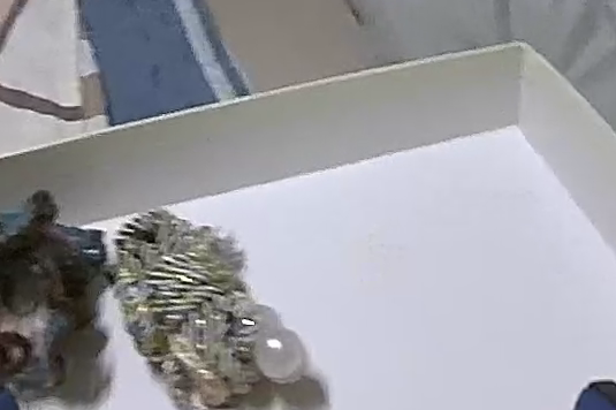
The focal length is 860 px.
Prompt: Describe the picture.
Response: A slightly blurry view shows a shallow white tray holding a shiny ornament with pearl-like beads and a darker beaded item, with a patterned fabric behind it.

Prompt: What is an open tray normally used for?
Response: It is used for holding, sorting or carrying small items.

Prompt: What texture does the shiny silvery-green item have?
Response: Bumpy and ridged

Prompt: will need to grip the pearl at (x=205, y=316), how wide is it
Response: 50 mm

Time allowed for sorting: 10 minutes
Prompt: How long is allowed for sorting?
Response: 10 minutes

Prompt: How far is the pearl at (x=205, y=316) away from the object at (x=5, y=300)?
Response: 81 mm

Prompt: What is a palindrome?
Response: A palindrome is a word or phrase that reads the same forwards and backwards.

